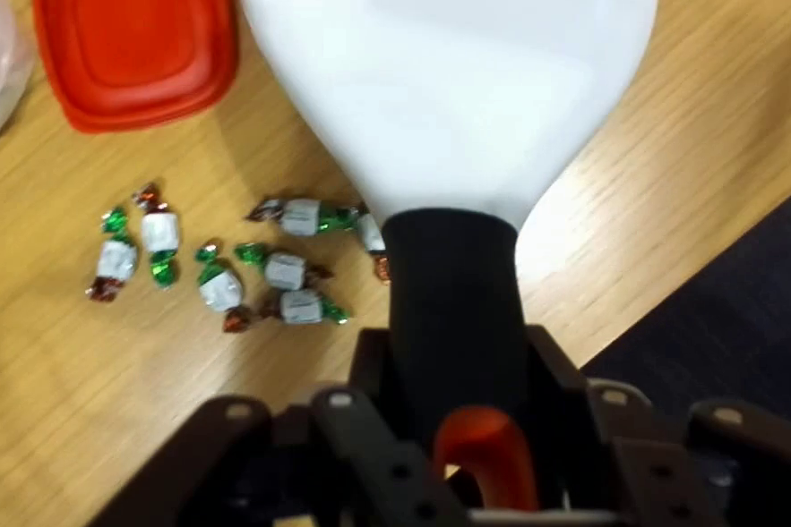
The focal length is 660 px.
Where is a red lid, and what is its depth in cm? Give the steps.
Location: (133, 44)
Edge pixels: (39, 52), (238, 52)
Size in the image = 238 - 39 = 199 px
True size ≈ 11.7 cm
Distance from the camera = focal length * true size / size in the image = 660 * 11.7 / 199 = 38.8 cm
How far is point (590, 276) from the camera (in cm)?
38.9
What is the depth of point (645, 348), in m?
1.131
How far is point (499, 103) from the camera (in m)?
0.163
